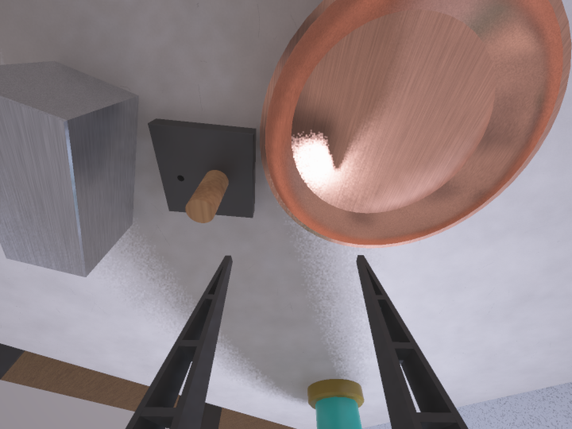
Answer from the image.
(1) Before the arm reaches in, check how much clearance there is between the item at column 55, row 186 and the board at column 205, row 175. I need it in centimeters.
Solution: about 1.0 centimetres
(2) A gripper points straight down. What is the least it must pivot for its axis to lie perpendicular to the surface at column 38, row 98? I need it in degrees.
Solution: about 90°
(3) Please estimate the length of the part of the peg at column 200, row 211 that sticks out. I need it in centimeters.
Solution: about 3.5 centimetres
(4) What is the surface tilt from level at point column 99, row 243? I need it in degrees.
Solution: about 90°
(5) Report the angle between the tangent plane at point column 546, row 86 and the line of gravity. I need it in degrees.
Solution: about 26°
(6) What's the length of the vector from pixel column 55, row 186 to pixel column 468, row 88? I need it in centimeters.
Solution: about 21.1 centimetres
